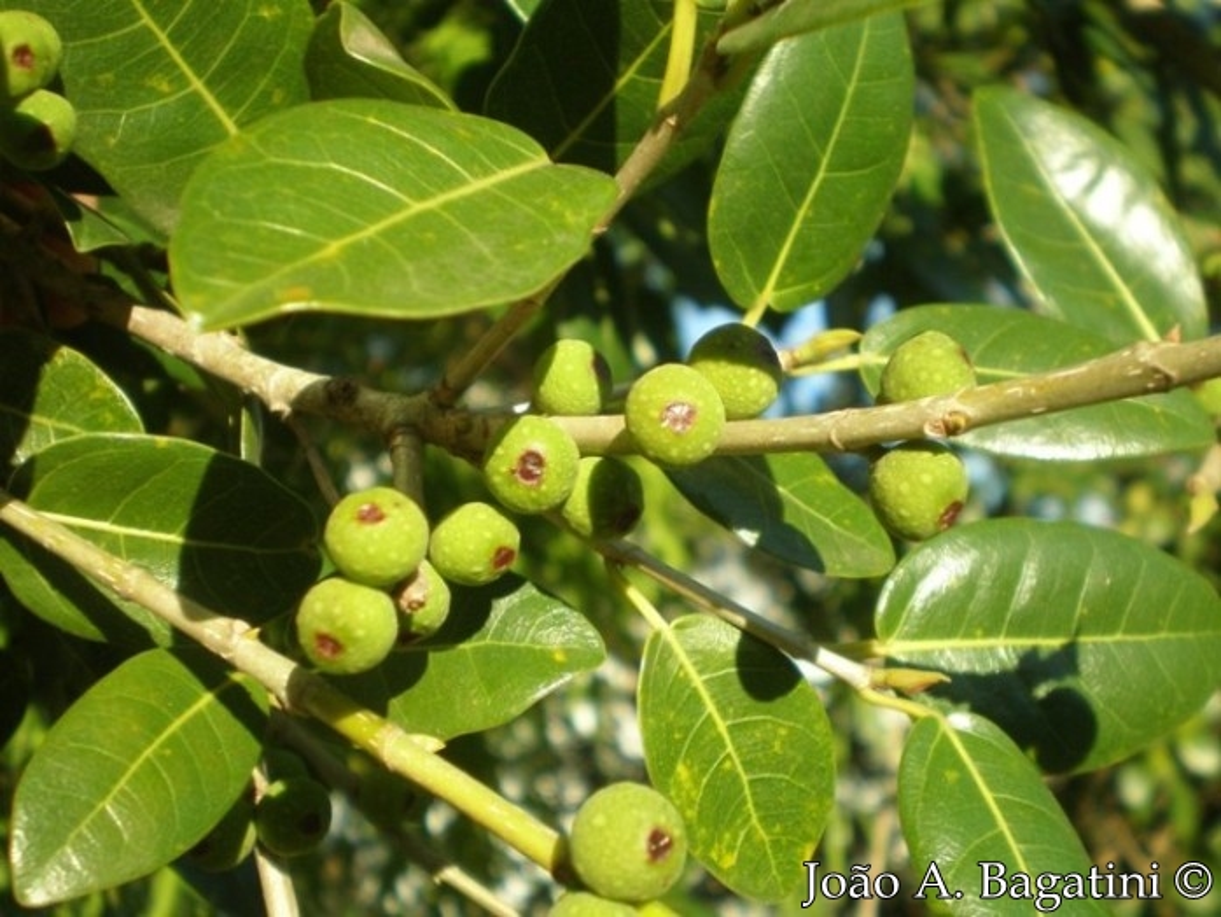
Camera-wise, the unripe fig located at 628,842 or point 404,697, which is closer? Tell me briefly.
Pretty sure it's the unripe fig located at 628,842.
In this picture, how far from the camera is the green leaf located at 376,217 in cm? Tell me briefly.
Depth: 34 centimetres.
Quick sanity check: point 189,6 more than 23 centimetres out from the camera? (yes/no)
Yes
which is nearer, point 803,4 or point 583,11
Tell me briefly.
Should be point 803,4.
